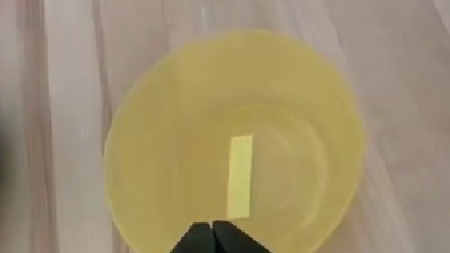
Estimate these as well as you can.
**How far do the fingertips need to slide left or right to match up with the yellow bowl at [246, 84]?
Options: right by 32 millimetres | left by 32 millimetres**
right by 32 millimetres

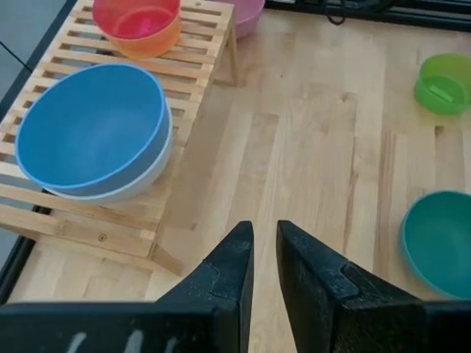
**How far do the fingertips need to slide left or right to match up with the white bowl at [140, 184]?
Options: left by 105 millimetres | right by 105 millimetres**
left by 105 millimetres

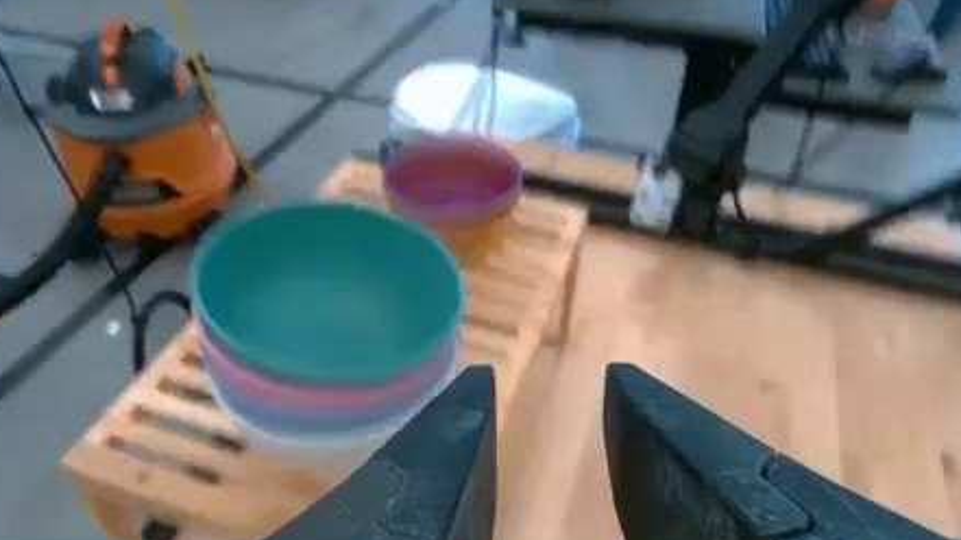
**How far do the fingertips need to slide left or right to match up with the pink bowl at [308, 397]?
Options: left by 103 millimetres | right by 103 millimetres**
left by 103 millimetres

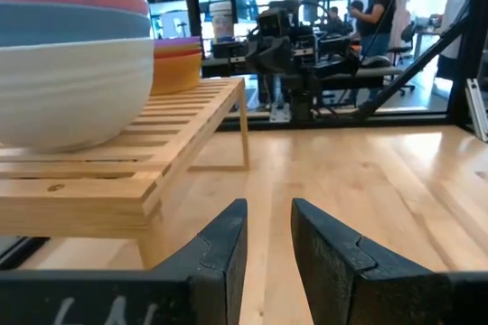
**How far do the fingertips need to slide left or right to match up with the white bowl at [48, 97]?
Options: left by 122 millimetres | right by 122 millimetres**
left by 122 millimetres

